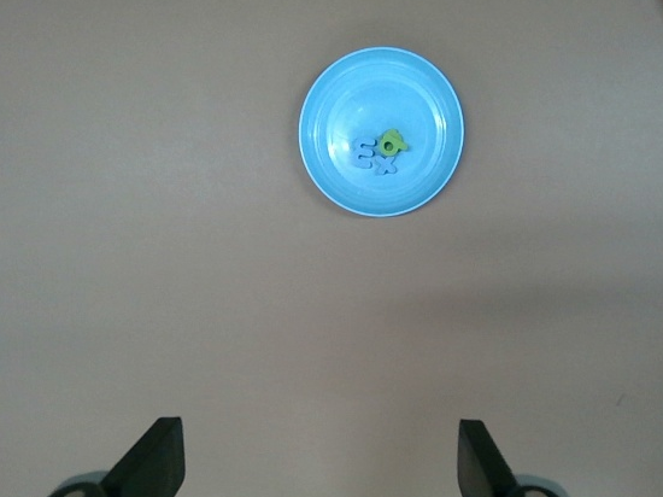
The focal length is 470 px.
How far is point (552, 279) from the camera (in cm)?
61.6
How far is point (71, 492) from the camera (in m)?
0.105
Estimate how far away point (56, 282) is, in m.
0.629
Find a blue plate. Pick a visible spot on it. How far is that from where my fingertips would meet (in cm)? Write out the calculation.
Where the fingertips would meet: at (320, 446), depth ≈ 16.4 cm
Blue plate: at (376, 170), depth ≈ 59.0 cm
Forward = object depth - fingertip depth = 59.0 - 16.4 = 42.6 cm
Right of the fingertips ≈ 4.4 cm
Down from the fingertips ≈ -18.7 cm
Total distance = sqrt(forward^2 + right^2 + down^2) = sqrt(42.6^2 + 4.4^2 + (-18.7)^2) = 46.7 cm
